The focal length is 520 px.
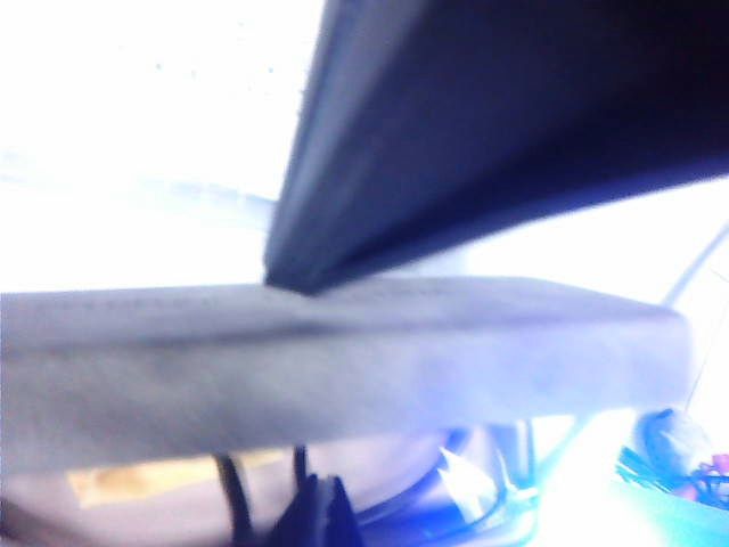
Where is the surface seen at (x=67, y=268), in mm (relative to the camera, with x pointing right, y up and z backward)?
(-80, 2, -136)

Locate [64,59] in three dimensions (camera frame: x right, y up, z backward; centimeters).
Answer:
(-8.1, 5.7, -13.6)

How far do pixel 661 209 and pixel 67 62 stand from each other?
0.643 feet

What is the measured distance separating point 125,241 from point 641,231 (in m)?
0.170

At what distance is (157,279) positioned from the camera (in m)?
0.142

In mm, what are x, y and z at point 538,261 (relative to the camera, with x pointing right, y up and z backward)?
(56, 5, -176)

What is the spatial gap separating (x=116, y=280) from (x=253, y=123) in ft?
0.188

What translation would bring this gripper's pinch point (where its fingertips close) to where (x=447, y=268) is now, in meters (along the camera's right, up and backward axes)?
(0.033, 0.040, -0.071)

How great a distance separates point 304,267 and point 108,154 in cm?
9.3

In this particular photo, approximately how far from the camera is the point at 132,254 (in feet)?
0.461

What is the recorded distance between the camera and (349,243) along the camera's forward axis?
70mm

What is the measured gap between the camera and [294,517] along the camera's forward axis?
0.082 m

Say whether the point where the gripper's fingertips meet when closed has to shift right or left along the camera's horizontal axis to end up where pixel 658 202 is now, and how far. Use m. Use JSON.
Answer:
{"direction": "right", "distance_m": 0.114}

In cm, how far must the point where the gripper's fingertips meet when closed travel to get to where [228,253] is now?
7.5

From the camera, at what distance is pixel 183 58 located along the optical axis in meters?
0.144

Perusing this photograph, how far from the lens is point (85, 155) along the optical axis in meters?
0.138

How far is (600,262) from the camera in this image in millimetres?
182

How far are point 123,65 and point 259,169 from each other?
0.144 ft

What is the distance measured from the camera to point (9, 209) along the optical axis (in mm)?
134

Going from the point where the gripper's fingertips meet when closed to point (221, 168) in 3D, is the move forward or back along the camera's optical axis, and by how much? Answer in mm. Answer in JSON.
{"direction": "forward", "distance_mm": 51}

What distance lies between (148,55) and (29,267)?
0.065m

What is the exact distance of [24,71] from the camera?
134 millimetres
